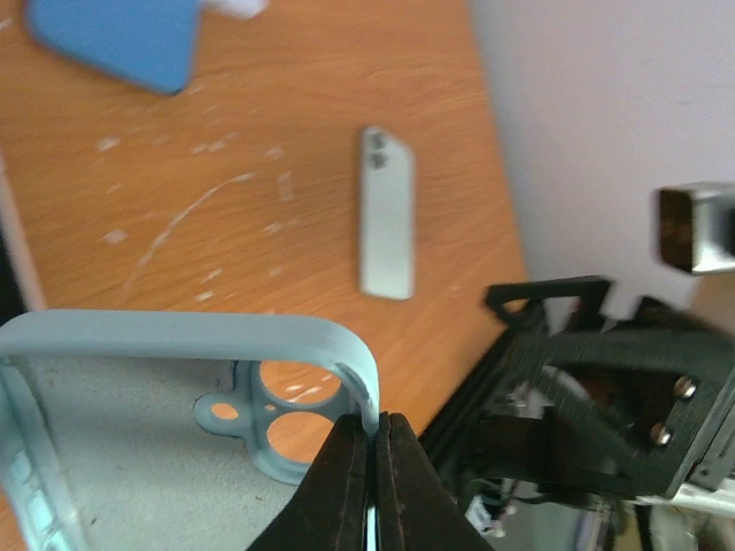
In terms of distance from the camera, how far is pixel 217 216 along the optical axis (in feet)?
0.877

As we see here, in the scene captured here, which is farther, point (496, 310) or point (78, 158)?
point (496, 310)

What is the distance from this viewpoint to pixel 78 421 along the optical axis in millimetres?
97

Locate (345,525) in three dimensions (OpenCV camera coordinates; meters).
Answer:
(-0.002, 0.031, 0.056)

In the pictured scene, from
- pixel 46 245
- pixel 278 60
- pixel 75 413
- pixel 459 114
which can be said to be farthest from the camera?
pixel 459 114

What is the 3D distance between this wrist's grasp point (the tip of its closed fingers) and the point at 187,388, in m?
0.041

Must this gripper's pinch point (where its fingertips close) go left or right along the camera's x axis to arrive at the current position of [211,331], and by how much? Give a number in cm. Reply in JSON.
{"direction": "left", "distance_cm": 3.0}

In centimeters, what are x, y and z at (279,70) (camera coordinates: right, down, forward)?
(-6.0, -14.7, 31.8)

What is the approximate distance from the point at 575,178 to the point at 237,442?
2.120 feet

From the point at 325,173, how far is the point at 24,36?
19.4cm

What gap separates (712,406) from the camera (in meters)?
0.164

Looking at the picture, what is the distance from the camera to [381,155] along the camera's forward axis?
1.287ft

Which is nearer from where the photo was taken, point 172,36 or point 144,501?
point 144,501

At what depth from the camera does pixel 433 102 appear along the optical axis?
49.7 cm

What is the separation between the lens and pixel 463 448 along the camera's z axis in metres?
0.451

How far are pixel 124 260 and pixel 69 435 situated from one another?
14.3 centimetres

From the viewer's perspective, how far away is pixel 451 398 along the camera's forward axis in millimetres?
467

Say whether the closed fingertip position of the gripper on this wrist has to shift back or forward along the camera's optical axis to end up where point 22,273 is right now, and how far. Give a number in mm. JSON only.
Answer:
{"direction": "forward", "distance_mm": 84}

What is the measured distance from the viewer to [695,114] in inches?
21.11

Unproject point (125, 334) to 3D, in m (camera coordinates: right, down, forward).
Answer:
(-0.045, 0.011, 0.084)

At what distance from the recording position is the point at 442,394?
0.452m

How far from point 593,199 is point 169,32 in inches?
22.81

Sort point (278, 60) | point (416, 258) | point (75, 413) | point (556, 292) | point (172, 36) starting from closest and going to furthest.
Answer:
1. point (75, 413)
2. point (172, 36)
3. point (556, 292)
4. point (278, 60)
5. point (416, 258)

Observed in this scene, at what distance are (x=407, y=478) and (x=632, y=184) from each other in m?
0.656

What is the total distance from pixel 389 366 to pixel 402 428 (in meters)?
0.310

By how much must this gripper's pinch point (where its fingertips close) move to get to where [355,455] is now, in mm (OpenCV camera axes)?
(-3, -5, -21)

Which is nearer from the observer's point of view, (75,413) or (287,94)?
(75,413)
